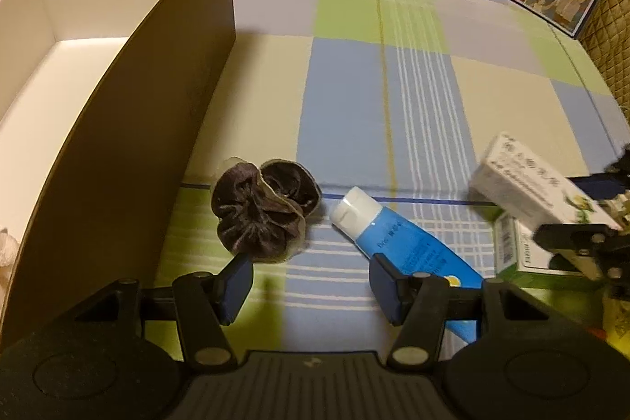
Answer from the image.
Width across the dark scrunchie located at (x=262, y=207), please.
That'd be about 5.7 cm.
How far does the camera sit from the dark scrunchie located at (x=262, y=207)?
17.7 cm.
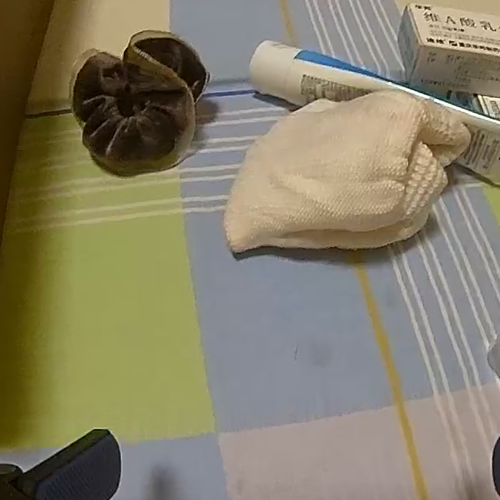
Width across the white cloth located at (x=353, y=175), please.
That'd be about 5.7 cm.
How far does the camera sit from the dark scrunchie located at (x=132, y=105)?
22.8 cm.
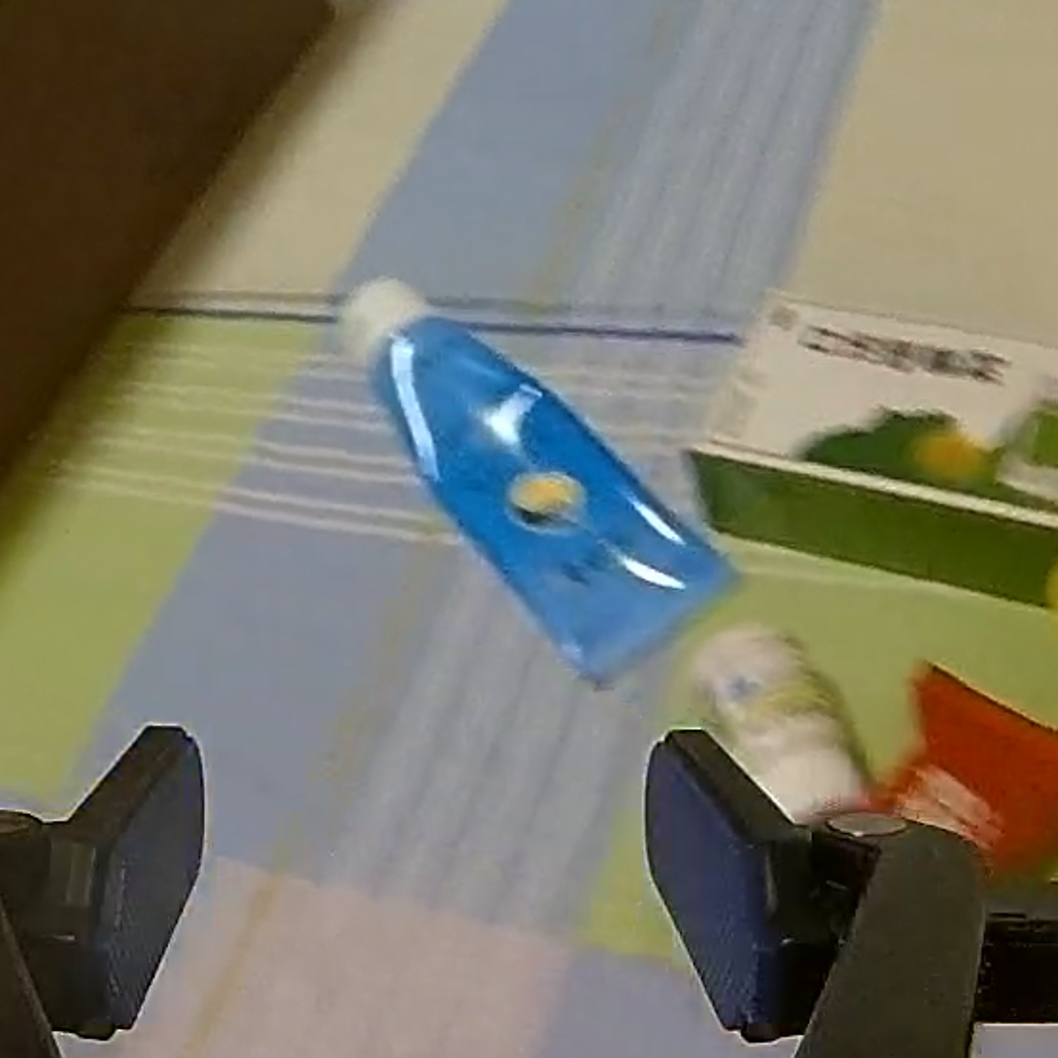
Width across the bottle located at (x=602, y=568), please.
That'd be about 4.0 cm.
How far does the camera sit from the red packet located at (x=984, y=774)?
24.7 cm.
